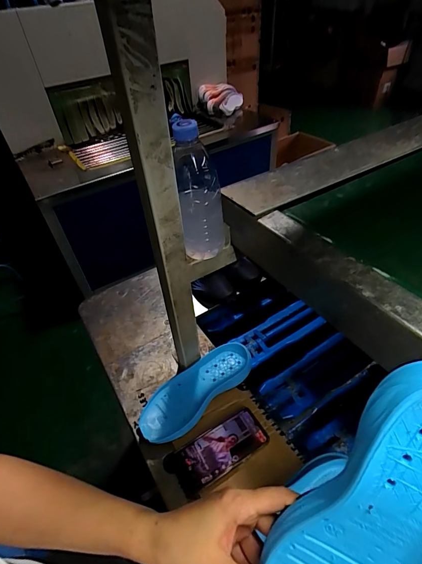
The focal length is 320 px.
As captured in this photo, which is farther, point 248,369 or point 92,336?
point 92,336

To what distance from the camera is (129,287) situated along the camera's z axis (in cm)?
91.8

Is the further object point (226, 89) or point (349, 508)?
point (226, 89)

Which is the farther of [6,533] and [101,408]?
[101,408]

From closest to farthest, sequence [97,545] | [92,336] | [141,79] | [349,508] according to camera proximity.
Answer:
1. [349,508]
2. [97,545]
3. [141,79]
4. [92,336]

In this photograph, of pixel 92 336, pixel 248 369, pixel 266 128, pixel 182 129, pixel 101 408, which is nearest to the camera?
pixel 182 129

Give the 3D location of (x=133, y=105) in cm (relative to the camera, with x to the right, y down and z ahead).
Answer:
(-8.0, -18.2, 33.3)

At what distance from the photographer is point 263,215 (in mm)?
440

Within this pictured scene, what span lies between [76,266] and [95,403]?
691 mm

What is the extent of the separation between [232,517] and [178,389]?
0.400 metres

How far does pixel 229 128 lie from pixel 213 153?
0.517 feet

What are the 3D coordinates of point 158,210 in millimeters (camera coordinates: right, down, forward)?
(-68, -92, 415)

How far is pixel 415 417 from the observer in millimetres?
207

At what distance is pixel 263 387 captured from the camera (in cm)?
71.4

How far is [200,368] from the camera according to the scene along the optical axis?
67.1 centimetres

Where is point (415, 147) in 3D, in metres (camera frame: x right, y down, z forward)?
(0.357, -0.235, 0.563)

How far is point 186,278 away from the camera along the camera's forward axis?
52.3 cm

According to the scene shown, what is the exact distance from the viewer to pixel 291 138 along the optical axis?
2.418 meters

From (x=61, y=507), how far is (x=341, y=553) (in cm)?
23.2

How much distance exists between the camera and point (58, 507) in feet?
0.923

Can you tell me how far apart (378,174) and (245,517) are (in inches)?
19.43

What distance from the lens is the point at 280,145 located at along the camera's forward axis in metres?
2.405

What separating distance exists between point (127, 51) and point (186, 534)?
1.429ft
